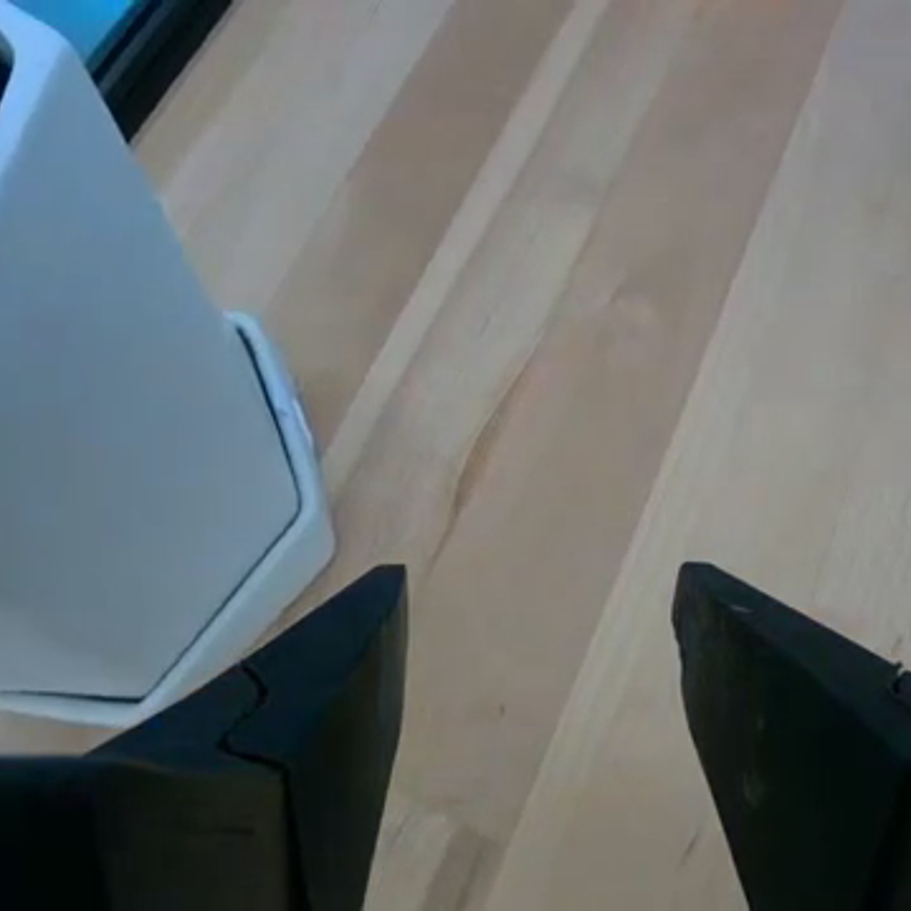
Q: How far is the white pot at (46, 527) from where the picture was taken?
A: 13.3 centimeters
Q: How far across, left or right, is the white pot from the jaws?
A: 8.0 centimeters left
